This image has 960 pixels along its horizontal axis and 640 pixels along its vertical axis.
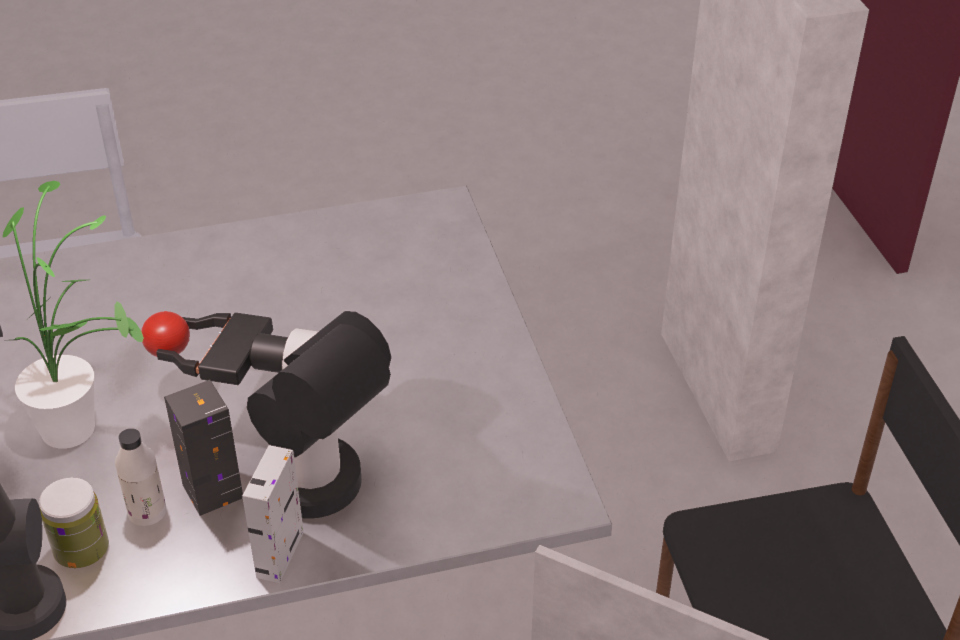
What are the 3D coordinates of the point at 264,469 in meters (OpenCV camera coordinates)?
(-0.290, 0.201, 1.893)

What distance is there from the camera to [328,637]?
303.7cm

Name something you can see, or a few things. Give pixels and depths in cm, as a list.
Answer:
- jar (73, 523): 192.5 cm

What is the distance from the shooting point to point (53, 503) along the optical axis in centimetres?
193.0

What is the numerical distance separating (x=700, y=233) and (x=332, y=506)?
155.9cm

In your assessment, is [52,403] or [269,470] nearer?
[269,470]

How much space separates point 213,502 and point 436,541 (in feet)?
1.090

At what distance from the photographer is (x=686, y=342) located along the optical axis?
140.40 inches

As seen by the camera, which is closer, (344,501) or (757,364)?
(344,501)

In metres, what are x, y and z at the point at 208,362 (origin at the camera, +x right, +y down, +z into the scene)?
(-0.399, 0.062, 2.070)

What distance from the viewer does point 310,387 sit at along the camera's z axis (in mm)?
1840

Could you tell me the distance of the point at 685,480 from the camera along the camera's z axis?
3373 mm

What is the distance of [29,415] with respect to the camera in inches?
83.38

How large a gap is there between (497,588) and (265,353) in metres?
1.241

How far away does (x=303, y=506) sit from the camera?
203.4 cm

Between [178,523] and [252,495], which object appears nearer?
[252,495]

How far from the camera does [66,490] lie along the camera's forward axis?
1947 mm

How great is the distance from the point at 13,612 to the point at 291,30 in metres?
3.356
